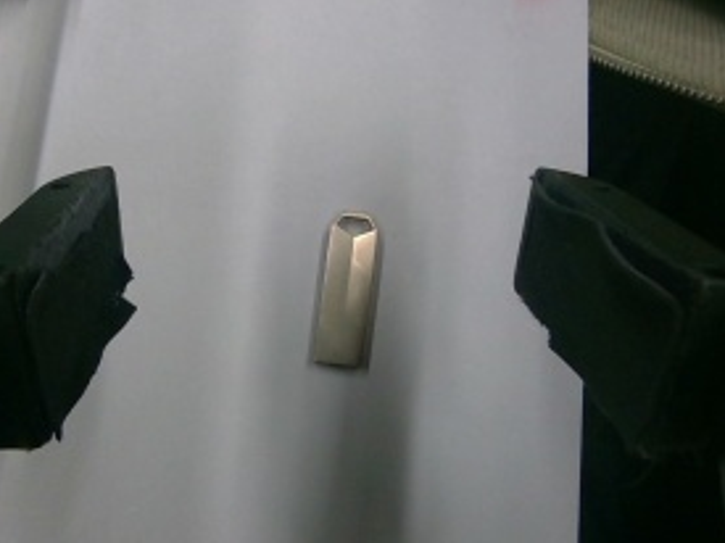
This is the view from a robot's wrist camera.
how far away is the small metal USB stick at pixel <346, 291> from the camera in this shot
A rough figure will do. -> Approx. 14 cm
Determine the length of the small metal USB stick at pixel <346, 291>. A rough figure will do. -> Approx. 4 cm
